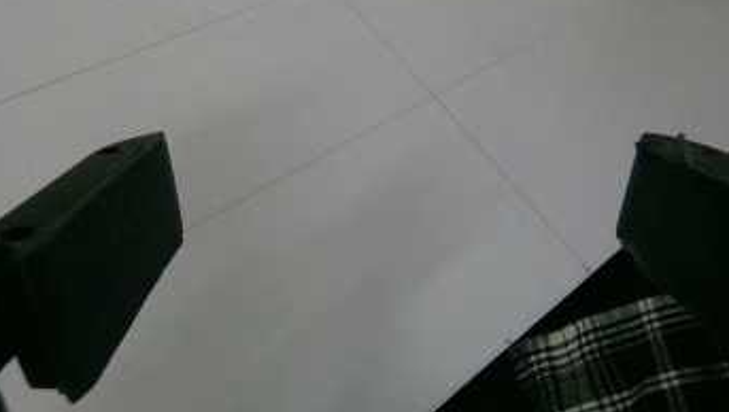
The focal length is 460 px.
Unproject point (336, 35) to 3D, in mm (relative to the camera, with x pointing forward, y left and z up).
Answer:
(235, 14, 88)

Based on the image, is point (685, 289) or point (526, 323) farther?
point (526, 323)

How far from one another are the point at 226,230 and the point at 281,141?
47 millimetres

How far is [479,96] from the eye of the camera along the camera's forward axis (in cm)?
22.9

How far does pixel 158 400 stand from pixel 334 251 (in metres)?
0.079

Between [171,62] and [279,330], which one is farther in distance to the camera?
[171,62]

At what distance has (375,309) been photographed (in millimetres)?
177

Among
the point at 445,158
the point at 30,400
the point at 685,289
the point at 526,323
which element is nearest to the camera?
the point at 685,289

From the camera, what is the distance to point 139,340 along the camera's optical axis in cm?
16.2

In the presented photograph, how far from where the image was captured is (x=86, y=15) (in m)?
0.220

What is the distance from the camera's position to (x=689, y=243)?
2.92 inches

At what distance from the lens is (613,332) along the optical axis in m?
0.193

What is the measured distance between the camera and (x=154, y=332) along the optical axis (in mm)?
163

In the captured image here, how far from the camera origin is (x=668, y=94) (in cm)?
24.7

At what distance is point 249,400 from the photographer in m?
0.158

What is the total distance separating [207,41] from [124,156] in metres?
0.166

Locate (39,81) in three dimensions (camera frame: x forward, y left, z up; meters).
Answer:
(0.201, 0.142, 0.054)

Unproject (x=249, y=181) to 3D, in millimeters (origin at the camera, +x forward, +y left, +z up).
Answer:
(193, 48, 10)

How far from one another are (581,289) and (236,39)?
0.197 m

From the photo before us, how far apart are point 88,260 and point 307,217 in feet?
0.408

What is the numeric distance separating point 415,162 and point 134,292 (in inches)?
5.80

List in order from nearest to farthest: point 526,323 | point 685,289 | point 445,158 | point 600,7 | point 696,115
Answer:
point 685,289
point 526,323
point 445,158
point 696,115
point 600,7

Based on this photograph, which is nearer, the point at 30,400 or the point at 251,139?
the point at 30,400
